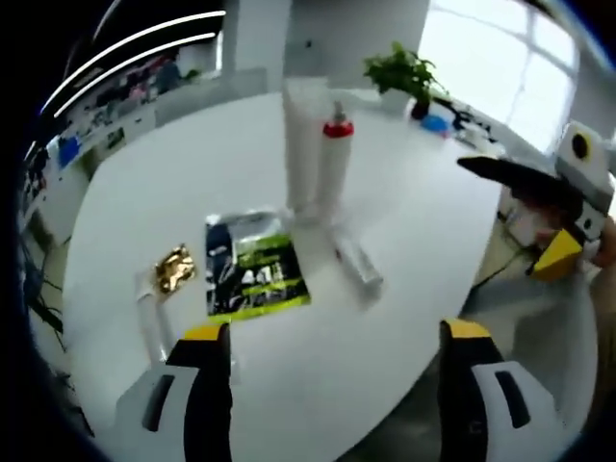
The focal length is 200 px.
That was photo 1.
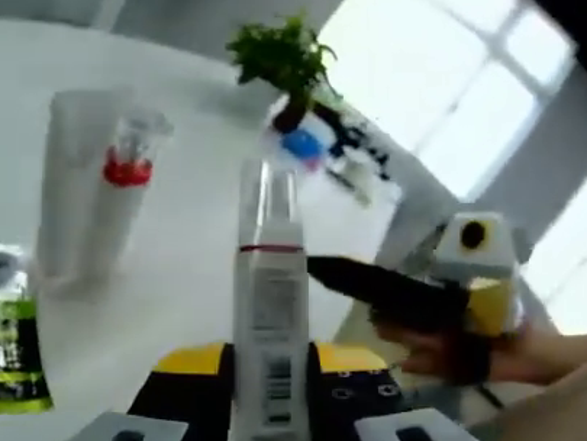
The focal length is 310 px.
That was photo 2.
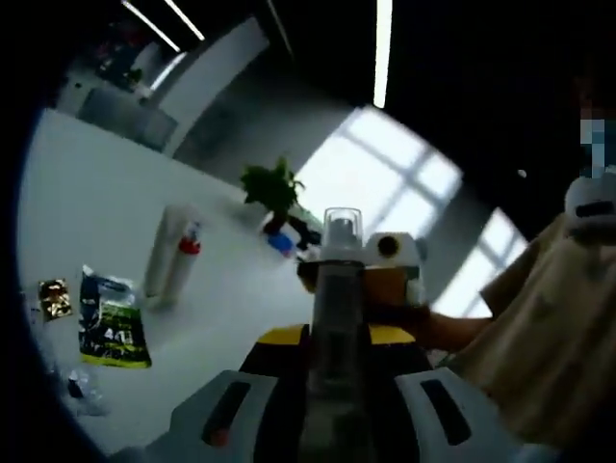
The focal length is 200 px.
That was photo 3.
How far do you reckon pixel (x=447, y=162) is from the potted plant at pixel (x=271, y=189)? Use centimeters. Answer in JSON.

{"estimate_cm": 228.2}

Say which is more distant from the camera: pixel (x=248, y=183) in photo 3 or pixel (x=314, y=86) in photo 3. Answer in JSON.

{"estimate": "pixel (x=314, y=86) in photo 3"}

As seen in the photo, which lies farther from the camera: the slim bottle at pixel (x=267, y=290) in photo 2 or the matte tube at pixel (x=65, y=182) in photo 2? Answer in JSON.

{"estimate": "matte tube"}

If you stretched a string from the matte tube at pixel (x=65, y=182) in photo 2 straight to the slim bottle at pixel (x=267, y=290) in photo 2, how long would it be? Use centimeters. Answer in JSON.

{"estimate_cm": 14.6}

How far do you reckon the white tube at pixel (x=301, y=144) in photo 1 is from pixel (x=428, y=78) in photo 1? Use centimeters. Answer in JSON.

{"estimate_cm": 90.8}

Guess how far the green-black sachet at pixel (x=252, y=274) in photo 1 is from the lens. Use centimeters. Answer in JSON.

{"estimate_cm": 21.8}

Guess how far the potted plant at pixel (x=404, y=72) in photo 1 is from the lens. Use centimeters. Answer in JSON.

{"estimate_cm": 63.9}

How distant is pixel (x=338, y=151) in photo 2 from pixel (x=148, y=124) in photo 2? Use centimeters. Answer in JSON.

{"estimate_cm": 99.2}

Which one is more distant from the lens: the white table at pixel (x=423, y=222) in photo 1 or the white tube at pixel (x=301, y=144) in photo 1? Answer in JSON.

{"estimate": "white table"}

